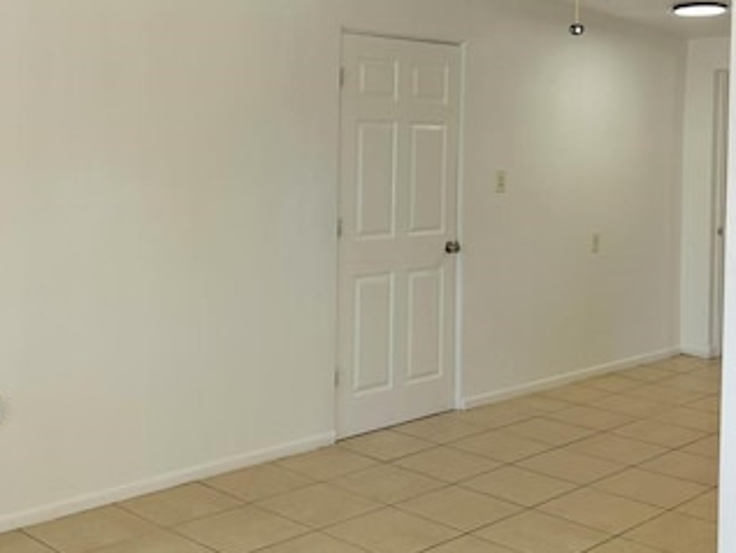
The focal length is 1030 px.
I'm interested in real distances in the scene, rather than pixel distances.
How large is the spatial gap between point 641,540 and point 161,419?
1941mm

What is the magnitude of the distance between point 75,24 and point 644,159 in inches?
165

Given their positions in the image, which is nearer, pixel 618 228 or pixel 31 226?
pixel 31 226

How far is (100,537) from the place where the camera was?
12.7 ft

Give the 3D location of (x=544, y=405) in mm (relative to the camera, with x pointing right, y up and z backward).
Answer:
(976, -702, -5810)

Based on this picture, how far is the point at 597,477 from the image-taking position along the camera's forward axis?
4.59 metres

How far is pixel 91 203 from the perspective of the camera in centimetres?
399

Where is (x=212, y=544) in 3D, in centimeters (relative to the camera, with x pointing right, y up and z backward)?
(-56, -95, -380)

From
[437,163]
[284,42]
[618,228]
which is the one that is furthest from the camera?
[618,228]

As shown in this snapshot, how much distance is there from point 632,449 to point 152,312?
237 cm

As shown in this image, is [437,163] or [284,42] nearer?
[284,42]

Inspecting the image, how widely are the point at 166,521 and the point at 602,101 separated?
3813 millimetres

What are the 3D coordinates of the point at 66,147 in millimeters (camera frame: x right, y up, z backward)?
(-1149, 493, -3890)

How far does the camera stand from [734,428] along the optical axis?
3.41 metres

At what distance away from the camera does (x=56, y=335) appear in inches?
156

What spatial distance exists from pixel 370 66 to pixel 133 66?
1317 mm

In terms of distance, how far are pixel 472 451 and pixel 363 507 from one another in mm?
910

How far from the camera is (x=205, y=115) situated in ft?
14.1

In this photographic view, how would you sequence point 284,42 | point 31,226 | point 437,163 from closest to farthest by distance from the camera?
point 31,226 → point 284,42 → point 437,163

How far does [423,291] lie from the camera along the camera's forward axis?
5.37 meters

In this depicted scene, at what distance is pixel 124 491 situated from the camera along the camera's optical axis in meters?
4.25

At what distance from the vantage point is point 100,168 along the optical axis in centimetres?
399
